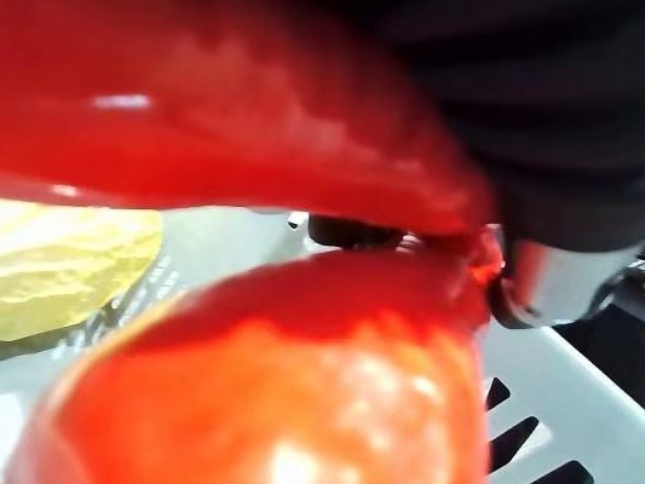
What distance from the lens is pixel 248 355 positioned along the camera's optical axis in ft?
0.23

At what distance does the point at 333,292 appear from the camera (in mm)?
79

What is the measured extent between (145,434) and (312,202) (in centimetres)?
5.4

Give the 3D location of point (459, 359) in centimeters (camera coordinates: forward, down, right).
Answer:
(8.2, 2.6, 3.1)

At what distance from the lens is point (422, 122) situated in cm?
6.5

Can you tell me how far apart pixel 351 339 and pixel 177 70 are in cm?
5.5

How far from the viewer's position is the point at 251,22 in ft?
0.17

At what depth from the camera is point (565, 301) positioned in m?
0.09

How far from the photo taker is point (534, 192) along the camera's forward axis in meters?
0.07

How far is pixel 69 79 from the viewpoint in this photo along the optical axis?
44 millimetres

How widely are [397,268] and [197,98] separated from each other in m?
0.06

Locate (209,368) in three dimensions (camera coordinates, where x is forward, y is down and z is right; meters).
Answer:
(0.071, 0.025, -0.022)

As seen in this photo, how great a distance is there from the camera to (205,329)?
75 millimetres

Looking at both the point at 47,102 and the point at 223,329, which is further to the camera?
the point at 223,329

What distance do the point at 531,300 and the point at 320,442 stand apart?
0.06m

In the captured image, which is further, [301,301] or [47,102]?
[301,301]

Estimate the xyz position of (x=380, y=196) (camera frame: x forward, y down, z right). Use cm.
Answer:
(6.8, -0.8, 1.1)

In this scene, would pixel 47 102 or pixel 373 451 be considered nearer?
pixel 47 102

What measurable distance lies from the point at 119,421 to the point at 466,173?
0.273 feet

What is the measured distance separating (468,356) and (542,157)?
4.7cm

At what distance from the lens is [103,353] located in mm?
82
